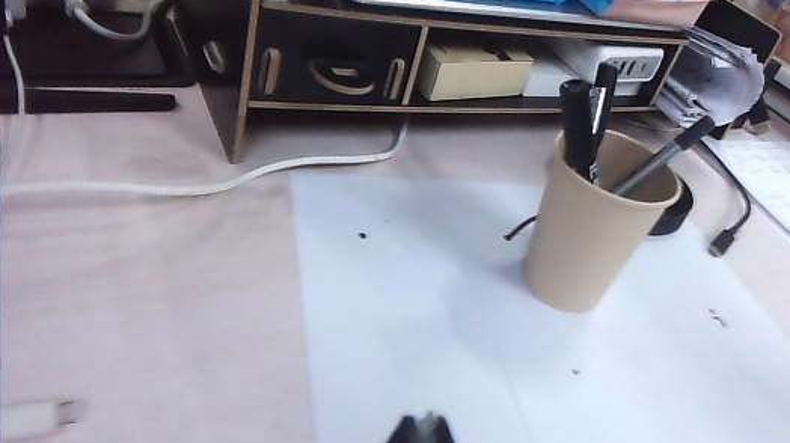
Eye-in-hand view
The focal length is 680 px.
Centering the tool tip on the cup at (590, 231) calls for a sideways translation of 6 centimeters right.
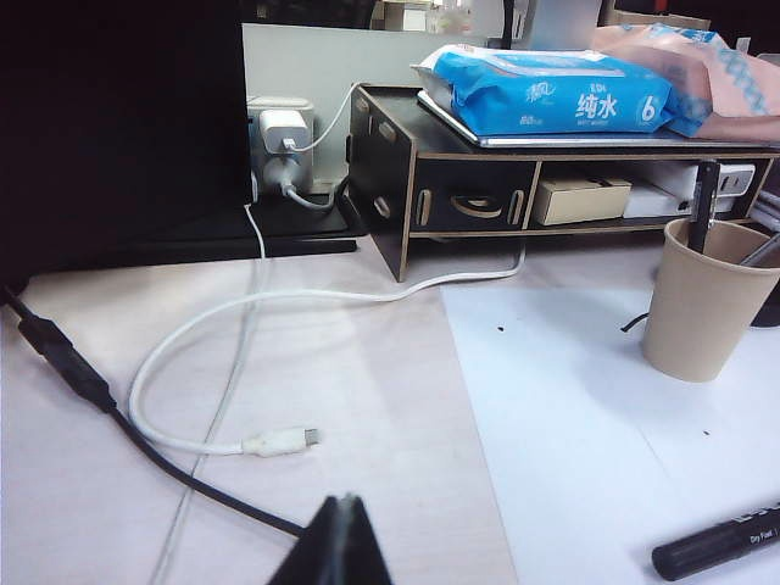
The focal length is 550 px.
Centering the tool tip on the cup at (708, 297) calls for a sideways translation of 20 centimeters right.
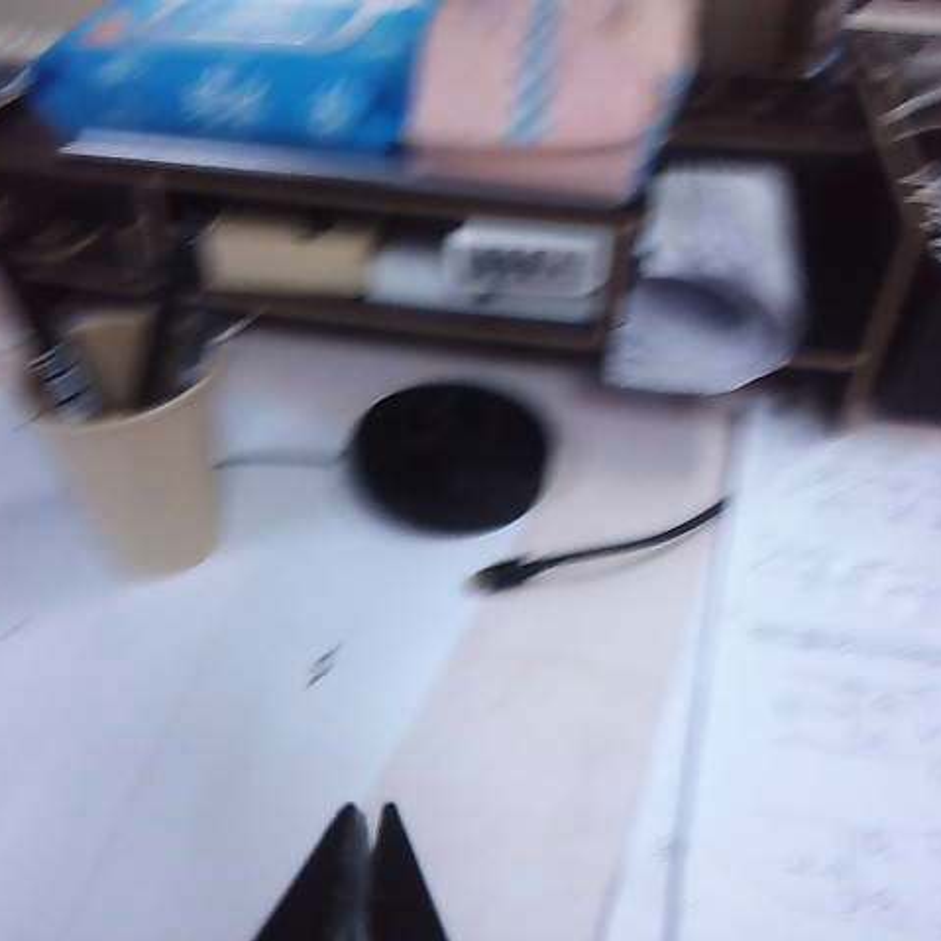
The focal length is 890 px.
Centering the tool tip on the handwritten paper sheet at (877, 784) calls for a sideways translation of 15 centimeters right.
